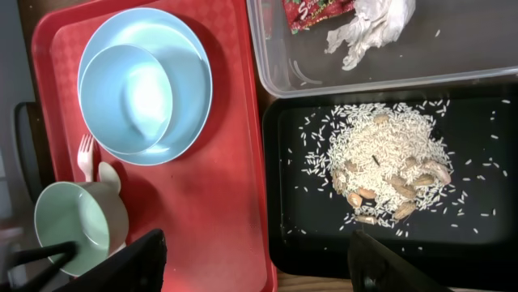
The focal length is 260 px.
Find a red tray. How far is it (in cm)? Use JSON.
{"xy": [195, 197], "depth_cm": 33.3}
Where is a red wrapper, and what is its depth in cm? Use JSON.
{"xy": [306, 11], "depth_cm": 26.4}
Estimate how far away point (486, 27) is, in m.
0.243
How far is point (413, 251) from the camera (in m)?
0.281
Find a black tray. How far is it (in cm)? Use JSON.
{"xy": [466, 259], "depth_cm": 27.0}
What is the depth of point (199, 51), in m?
0.298
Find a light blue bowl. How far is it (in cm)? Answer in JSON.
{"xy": [125, 92], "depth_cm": 33.5}
